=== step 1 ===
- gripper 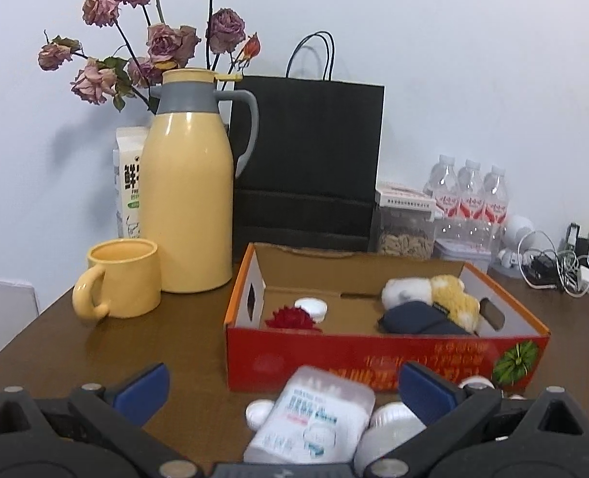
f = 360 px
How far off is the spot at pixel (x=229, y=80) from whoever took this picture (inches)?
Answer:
18.1 inches
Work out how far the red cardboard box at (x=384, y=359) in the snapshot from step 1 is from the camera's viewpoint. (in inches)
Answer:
11.3 inches
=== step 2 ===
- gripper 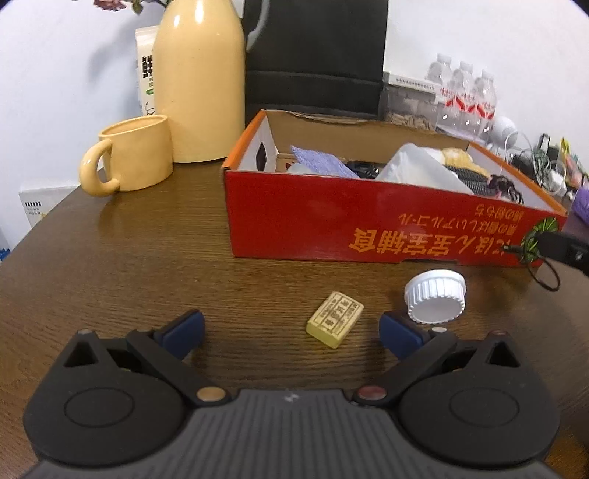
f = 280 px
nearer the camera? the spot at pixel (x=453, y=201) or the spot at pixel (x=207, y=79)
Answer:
the spot at pixel (x=453, y=201)
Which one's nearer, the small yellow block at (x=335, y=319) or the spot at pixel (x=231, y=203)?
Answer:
the small yellow block at (x=335, y=319)
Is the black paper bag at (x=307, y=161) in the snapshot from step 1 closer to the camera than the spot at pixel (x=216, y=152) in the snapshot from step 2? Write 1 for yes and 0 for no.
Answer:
0
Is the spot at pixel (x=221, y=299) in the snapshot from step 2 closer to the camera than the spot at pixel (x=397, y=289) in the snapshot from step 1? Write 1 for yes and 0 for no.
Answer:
1
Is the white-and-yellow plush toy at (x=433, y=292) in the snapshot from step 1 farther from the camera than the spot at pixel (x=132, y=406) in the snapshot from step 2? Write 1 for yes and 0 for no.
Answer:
1
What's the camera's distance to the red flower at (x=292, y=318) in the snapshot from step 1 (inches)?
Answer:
14.9 inches
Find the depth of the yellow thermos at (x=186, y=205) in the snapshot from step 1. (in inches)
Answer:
17.9 inches
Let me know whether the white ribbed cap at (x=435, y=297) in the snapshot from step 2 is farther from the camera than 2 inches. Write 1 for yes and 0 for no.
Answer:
1
